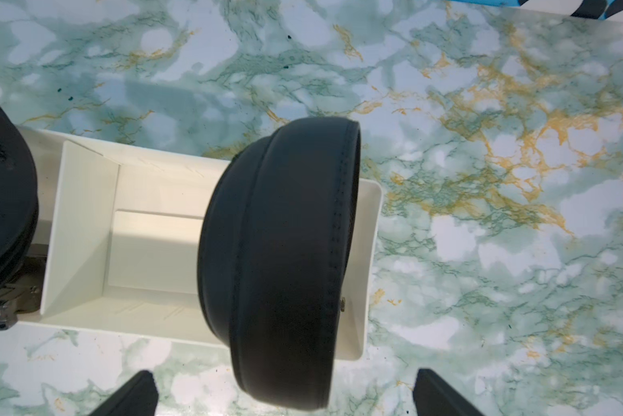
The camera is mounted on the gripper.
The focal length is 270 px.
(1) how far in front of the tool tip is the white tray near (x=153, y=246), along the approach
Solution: 14.9 cm
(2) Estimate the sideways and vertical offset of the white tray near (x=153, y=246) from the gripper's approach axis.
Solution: Left: 11.4 cm, down: 3.2 cm
